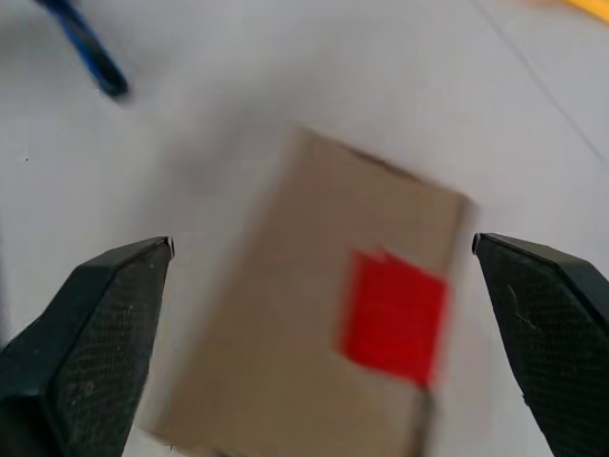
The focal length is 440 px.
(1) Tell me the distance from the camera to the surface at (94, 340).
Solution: Around 2.5 inches
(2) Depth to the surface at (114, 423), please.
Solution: Around 2.8 inches
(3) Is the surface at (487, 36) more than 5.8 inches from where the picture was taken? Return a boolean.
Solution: True
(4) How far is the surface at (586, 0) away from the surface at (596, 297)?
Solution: Around 16.9 inches
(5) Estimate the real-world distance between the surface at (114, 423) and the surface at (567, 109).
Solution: Around 13.9 inches
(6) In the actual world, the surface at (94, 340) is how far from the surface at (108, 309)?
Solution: Around 0.2 inches
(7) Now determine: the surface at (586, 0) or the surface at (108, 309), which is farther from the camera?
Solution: The surface at (586, 0)
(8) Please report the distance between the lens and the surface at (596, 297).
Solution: Around 2.6 inches
